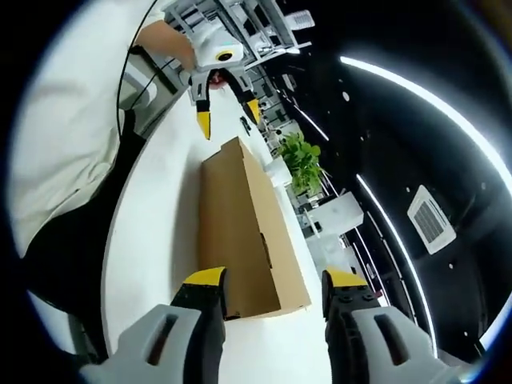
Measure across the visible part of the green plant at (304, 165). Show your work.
Real size ≈ 35.6 cm
Edges: (292, 134), (315, 192)
Size in the image = √((315 − 292)² + (192 − 134)²) = 62 px
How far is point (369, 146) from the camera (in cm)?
302.5
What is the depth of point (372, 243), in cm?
474.7
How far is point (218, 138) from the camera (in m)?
0.493
